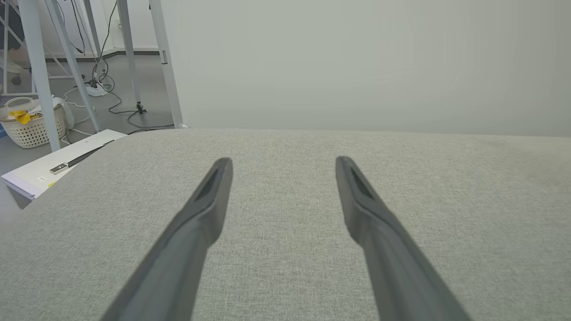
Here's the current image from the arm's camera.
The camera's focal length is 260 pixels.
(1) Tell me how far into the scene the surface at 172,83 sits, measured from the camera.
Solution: Around 566 mm
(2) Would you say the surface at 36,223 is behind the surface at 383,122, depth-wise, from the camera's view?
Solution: No
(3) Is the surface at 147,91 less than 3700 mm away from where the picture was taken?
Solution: Yes
